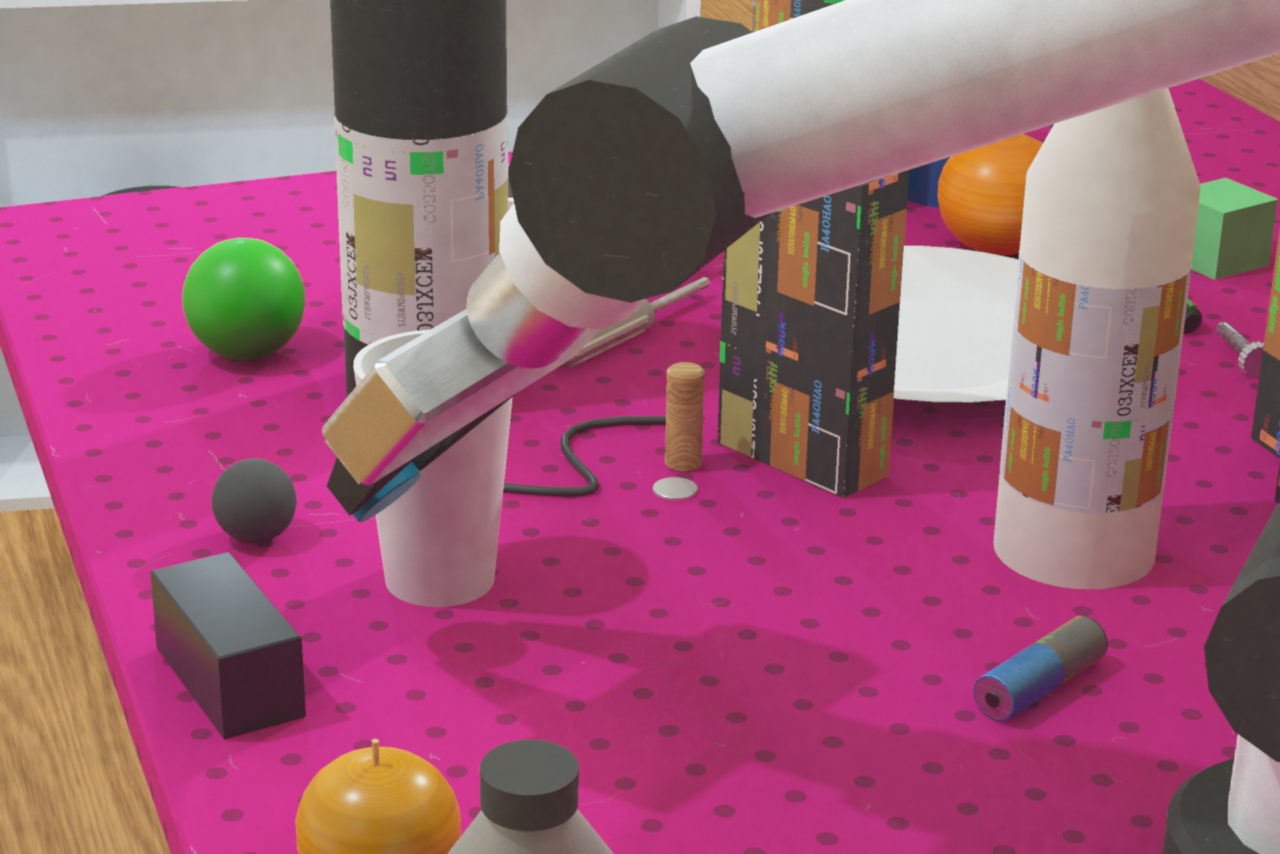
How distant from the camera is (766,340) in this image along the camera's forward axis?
1205 mm

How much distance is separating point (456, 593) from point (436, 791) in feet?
0.723

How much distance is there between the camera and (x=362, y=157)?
1217 millimetres

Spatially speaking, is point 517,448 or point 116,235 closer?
point 517,448

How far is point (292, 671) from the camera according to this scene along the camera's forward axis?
100.2cm

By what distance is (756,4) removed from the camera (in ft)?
4.970

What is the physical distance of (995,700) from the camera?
1014 millimetres

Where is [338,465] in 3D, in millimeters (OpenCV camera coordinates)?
(-123, 16, 988)

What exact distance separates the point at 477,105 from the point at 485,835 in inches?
21.76

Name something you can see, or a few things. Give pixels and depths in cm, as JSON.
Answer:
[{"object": "bolt", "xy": [1244, 348], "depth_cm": 133.4}, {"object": "box", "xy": [816, 336], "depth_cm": 117.9}]

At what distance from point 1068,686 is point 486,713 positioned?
25.0cm

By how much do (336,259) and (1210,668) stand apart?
0.760 metres

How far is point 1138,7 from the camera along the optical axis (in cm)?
74.9

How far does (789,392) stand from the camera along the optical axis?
120.4 cm

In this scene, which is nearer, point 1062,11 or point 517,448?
point 1062,11

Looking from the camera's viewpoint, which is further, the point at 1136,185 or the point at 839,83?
the point at 1136,185

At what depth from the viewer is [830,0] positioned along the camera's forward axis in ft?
4.854

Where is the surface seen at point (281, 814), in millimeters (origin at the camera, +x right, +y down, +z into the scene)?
(-140, 152, 952)
